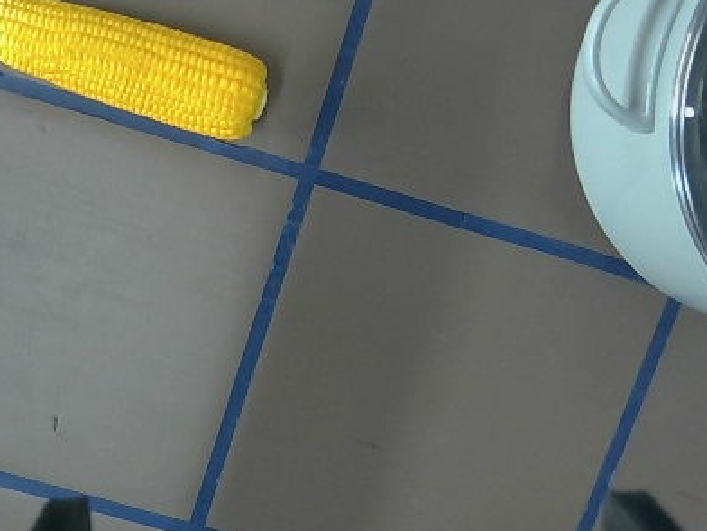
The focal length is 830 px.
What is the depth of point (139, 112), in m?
0.459
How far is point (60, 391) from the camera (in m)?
0.514
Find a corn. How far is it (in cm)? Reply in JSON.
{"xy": [165, 74], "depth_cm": 44.3}
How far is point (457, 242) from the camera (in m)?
0.506
